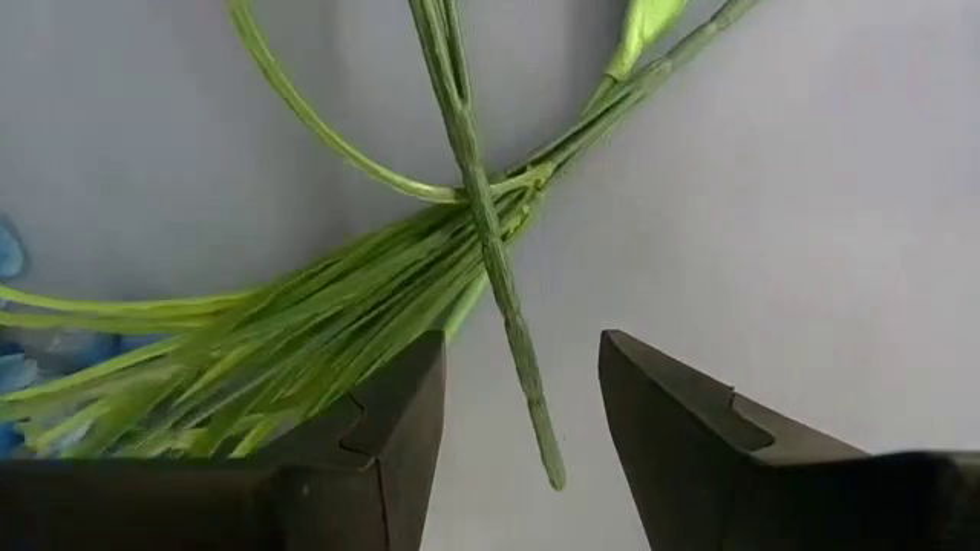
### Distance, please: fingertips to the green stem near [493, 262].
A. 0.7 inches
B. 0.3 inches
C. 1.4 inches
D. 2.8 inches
C

